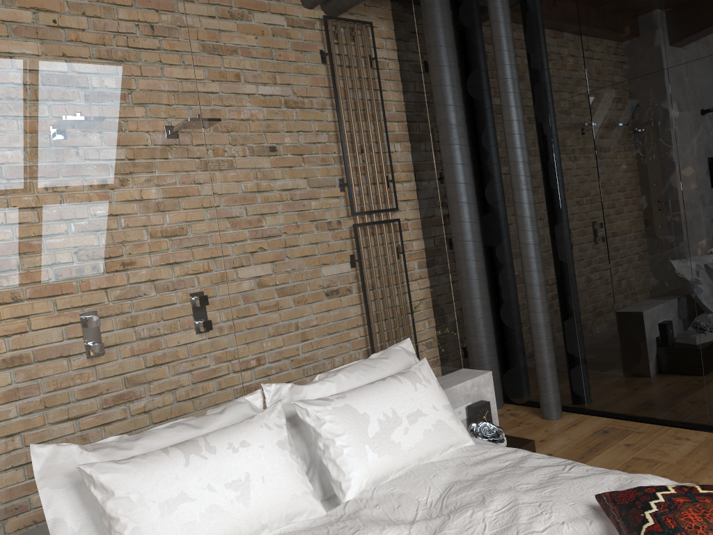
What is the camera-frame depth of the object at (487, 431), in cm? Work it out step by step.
Edge pixels: (469, 426), (505, 437)
Physical span across the view ≈ 18.4 cm
Apparent span = √((505 − 469)² + (437 − 426)²) = 38 px
Focal length ≈ 620 px
Distance = focal length × physical span / apparent span = 620 × 18.4 / 38 = 300.2 cm
